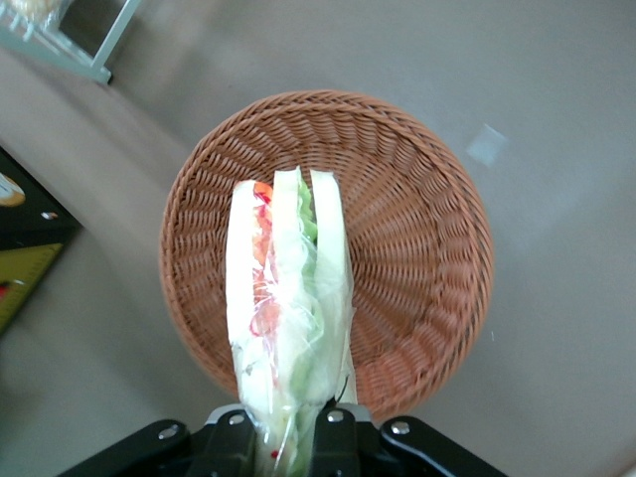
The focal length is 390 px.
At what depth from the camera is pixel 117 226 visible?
42.9cm

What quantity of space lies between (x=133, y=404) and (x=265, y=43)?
0.427 meters

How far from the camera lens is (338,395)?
128 millimetres

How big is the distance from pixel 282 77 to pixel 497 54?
19.7 cm

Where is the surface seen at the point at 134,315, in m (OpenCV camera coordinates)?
(-0.212, 0.081, 0.437)

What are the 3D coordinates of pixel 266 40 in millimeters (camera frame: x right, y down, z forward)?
(-53, -199, 374)

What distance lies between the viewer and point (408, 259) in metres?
0.358

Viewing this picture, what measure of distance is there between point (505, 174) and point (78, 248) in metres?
0.462

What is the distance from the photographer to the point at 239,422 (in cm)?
11.2

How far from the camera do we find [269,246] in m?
0.145

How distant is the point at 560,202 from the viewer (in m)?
0.344

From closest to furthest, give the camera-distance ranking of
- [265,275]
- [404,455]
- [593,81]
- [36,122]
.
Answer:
[404,455]
[265,275]
[593,81]
[36,122]

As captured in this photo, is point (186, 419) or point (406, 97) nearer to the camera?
point (406, 97)

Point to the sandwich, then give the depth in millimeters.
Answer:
[286,308], 129 millimeters

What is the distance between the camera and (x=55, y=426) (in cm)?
47.6

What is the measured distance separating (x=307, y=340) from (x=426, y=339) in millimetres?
247

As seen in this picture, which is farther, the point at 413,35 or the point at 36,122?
the point at 36,122

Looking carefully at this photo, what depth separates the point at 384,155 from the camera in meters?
0.349
